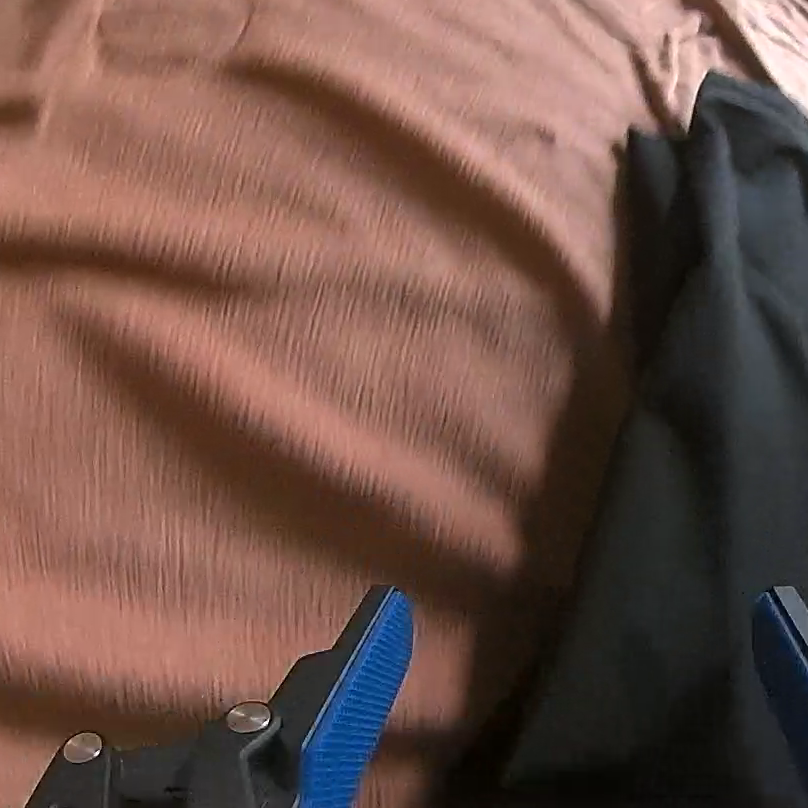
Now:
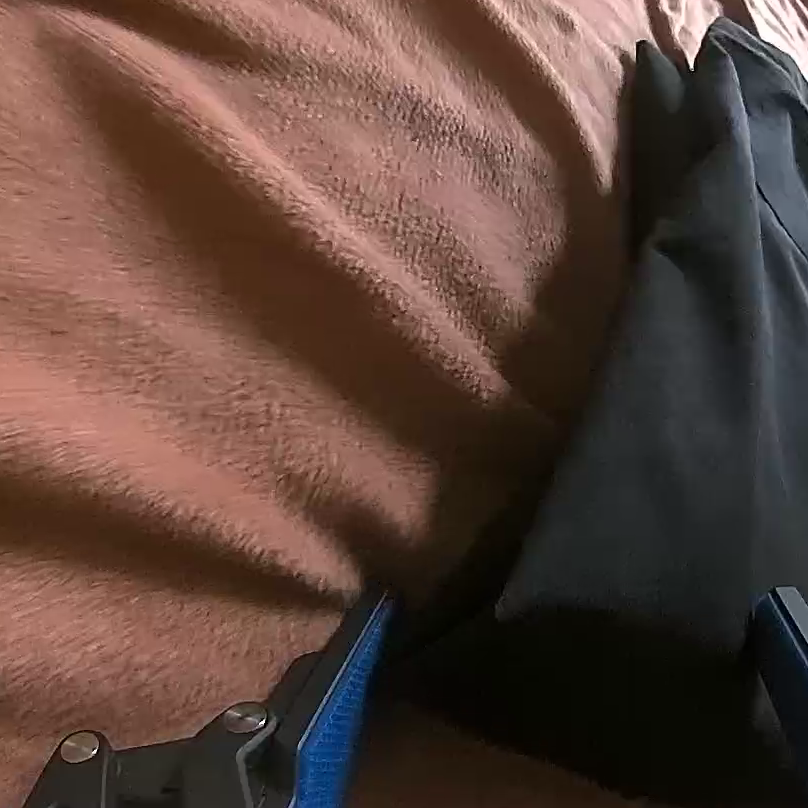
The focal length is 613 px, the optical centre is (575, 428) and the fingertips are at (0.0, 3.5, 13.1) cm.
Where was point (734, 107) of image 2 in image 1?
[722, 196]
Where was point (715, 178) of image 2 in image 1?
[707, 293]
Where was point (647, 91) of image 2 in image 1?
[640, 185]
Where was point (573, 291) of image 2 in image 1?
[581, 436]
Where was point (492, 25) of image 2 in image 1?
[466, 175]
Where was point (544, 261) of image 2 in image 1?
[552, 407]
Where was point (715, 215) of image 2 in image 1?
[708, 339]
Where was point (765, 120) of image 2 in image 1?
[767, 180]
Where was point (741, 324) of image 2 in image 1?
[732, 455]
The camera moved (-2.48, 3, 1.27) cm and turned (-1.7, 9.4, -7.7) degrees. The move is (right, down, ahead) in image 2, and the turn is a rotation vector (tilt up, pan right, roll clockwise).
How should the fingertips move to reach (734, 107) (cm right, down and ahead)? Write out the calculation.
In image 1: (722, 196)
Lens distortion: too large to triangulate
Depth ~ 18.7 cm
Right of the camera ~ 5.5 cm
Down from the camera ~ -11.2 cm
Offset = (right, down, depth) - fingertips = (5.5, -11.2, 18.7) - (0.0, 3.5, 13.1) = (5.5, -14.7, 5.6) cm
Between the fingers? no
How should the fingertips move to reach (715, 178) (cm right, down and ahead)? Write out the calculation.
In image 1: (707, 293)
Lens distortion: too large to triangulate
Depth ~ 16.4 cm
Right of the camera ~ 4.1 cm
Down from the camera ~ -7.3 cm
Offset = (right, down, depth) - fingertips = (4.1, -7.3, 16.4) - (0.0, 3.5, 13.1) = (4.1, -10.8, 3.3) cm
Between the fingers? no
